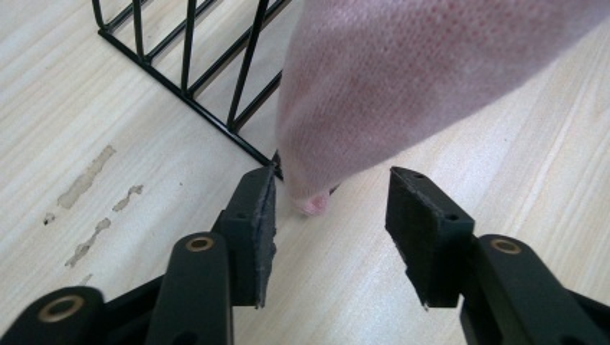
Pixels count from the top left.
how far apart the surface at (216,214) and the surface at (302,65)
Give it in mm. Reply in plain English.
distance from the surface at (216,214) to the surface at (302,65) is roughly 113 millimeters
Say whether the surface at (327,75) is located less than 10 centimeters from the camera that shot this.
yes
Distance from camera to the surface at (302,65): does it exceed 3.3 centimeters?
yes
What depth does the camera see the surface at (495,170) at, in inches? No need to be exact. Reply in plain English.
Relative to the camera, the surface at (495,170) sits at a depth of 7 inches.
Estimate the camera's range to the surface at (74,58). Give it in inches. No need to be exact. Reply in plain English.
The camera sees the surface at (74,58) at a depth of 7 inches.
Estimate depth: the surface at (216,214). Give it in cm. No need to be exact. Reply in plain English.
Seen from the camera, the surface at (216,214) lies at a depth of 17 centimeters.
